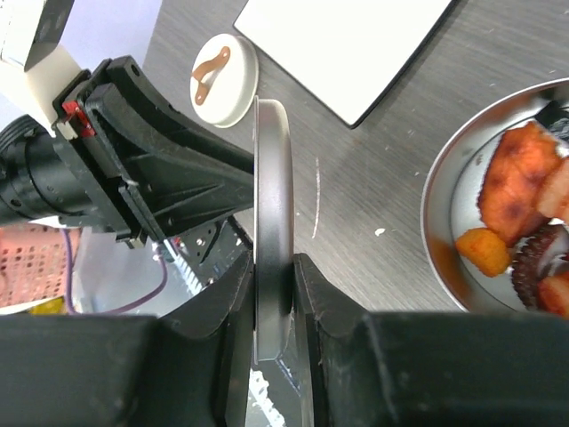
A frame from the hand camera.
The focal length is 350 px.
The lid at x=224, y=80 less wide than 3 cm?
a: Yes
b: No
b: No
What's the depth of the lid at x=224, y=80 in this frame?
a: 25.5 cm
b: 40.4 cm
b: 40.4 cm
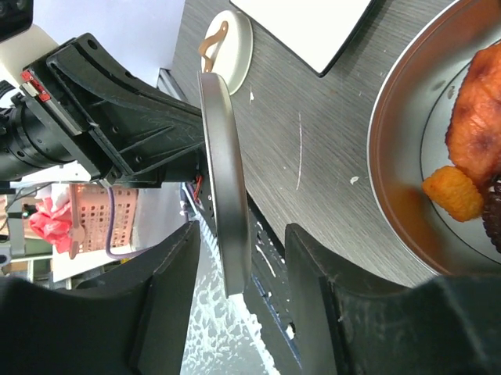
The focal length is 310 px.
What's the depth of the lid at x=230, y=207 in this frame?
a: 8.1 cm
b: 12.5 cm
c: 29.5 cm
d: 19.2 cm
b: 12.5 cm
